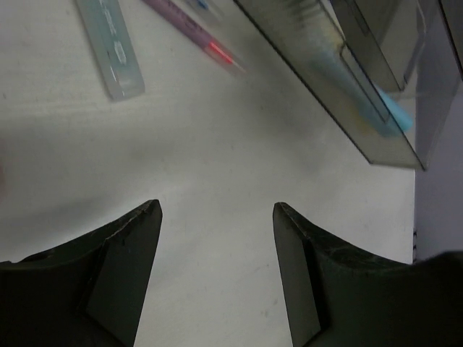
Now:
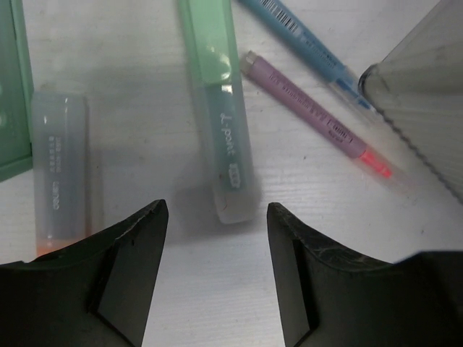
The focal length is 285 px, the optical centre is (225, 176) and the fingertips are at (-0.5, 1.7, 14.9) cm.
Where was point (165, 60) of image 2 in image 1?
out of view
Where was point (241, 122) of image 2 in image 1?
[117, 6]
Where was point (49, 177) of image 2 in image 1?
out of view
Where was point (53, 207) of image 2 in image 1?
out of view
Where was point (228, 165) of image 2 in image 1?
[113, 42]
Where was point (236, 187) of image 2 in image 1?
[123, 64]
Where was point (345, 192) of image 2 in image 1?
[198, 73]
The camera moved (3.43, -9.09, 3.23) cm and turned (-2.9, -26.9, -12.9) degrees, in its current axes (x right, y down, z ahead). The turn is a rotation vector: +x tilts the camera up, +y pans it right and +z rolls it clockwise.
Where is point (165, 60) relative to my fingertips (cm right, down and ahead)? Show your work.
Match in image 1: out of view, so can't triangulate
Estimated depth ≈ 14.1 cm
Right of the camera = (x - centre x) × depth / focal length = (165 - 225) × 14.1 / 285 = -3.0 cm
Down from the camera = (y - centre y) × depth / focal length = (60 - 176) × 14.1 / 285 = -5.7 cm
Offset = (right, down, depth) - fingertips = (-3.0, -5.7, 14.1) - (-0.5, 1.7, 14.9) = (-2.5, -7.4, -0.8) cm
Between the fingers? no
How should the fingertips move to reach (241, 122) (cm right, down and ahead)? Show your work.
Match in image 1: (117, 6)
Lens distortion: small
Without the rotation = (117, 6) rotated by (2.9, 26.9, 12.9) degrees = (295, -13)
Shift in y = -13 - 122 = -135 px
Pixels from centre = -13 - 176 = -189 px
Depth = (focal length × move down - pixels from centre × move ahead) / shift = (285 × (-9.09) - (-189) × 3.23) / (-135) = (-2590.65 - (-610.47)) / (-135) = -1980.18 / (-135) = 14.7 cm
Right of the camera = (x - centre x) × depth / focal length = (241 - 225) × 14.7 / 285 = 0.8 cm
Down from the camera = (y - centre y) × depth / focal length = (122 - 176) × 14.7 / 285 = -2.8 cm
Offset = (right, down, depth) - fingertips = (0.8, -2.8, 14.7) - (-0.5, 1.7, 14.9) = (1.3, -4.5, -0.2) cm
Between the fingers? no
